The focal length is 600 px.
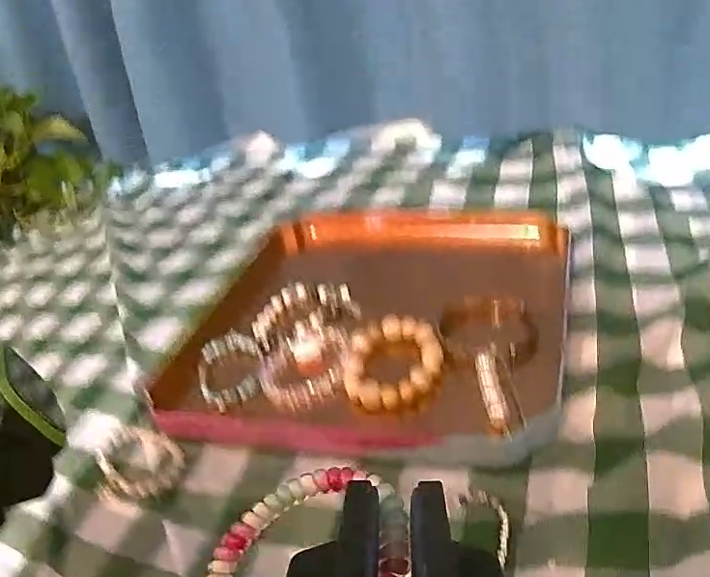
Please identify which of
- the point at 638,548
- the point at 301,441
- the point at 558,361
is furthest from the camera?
the point at 558,361

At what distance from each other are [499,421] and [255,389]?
15.4 centimetres

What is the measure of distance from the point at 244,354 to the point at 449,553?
318mm

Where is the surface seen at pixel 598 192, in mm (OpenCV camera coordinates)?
(212, -88, 488)

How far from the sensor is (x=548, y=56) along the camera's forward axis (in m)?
0.54

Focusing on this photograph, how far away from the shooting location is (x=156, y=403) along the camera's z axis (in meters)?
0.35

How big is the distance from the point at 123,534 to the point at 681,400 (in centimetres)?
30.2

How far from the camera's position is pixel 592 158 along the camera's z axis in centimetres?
55.6

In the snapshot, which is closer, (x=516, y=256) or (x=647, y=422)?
(x=647, y=422)

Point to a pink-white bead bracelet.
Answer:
(242, 540)

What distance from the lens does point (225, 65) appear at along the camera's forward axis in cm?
73.8

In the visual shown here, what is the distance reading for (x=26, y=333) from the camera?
0.50m

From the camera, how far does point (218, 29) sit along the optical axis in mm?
708

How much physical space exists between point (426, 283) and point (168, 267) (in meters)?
0.26

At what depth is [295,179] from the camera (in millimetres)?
683

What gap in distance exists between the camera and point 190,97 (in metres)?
0.75

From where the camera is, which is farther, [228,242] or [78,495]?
[228,242]

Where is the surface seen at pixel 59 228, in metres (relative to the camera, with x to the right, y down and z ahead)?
(-0.408, -0.090, 0.747)
